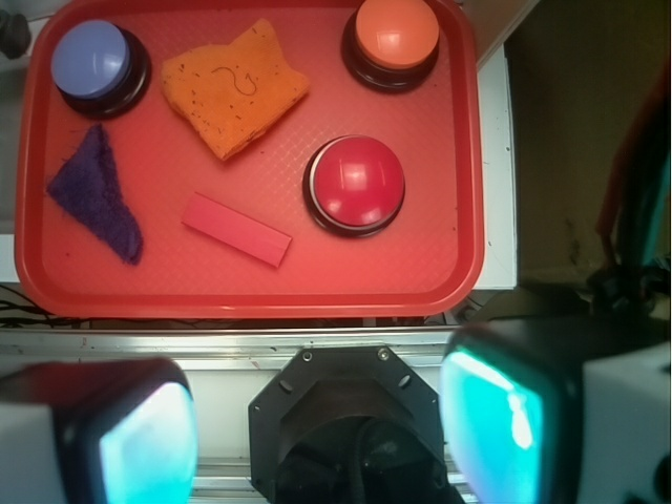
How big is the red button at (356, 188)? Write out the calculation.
Actual size ≈ 7.4 cm
Endpoints: (356, 137), (356, 233)
Size in the image = 233 − 137 = 96 px
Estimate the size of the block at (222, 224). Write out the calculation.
Actual size ≈ 8.6 cm
Endpoints: (186, 207), (285, 253)
Size in the image = √((285 − 186)² + (253 − 207)²) = 109 px
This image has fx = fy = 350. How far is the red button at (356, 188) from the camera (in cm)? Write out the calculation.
Depth = focal length × actual size ÷ size in the image = 350 × 7.4 ÷ 96 = 27.0 cm
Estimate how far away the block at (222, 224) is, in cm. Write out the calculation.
Depth = focal length × actual size ÷ size in the image = 350 × 8.6 ÷ 109 = 27.6 cm
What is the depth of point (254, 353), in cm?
26.8
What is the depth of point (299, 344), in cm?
26.7
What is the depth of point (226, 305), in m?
0.272
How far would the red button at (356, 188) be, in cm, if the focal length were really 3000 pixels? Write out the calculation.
Depth = focal length × actual size ÷ size in the image = 3000 × 7.4 ÷ 96 = 231.2 cm
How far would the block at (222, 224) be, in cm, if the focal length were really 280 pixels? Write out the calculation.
Depth = focal length × actual size ÷ size in the image = 280 × 8.6 ÷ 109 = 22.1 cm
